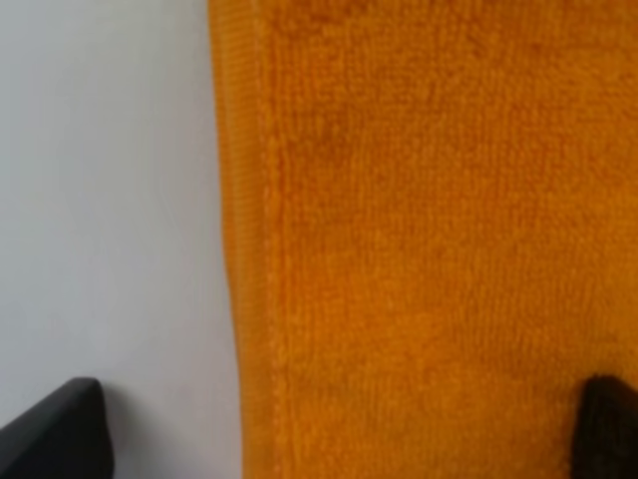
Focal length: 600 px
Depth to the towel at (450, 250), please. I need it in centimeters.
The depth is 10.8 cm.

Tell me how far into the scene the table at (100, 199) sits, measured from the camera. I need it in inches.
4.3 in from the camera.

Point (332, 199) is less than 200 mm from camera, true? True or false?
True

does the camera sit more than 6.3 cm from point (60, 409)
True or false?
True

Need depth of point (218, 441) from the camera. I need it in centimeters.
Close to 12.5 cm.

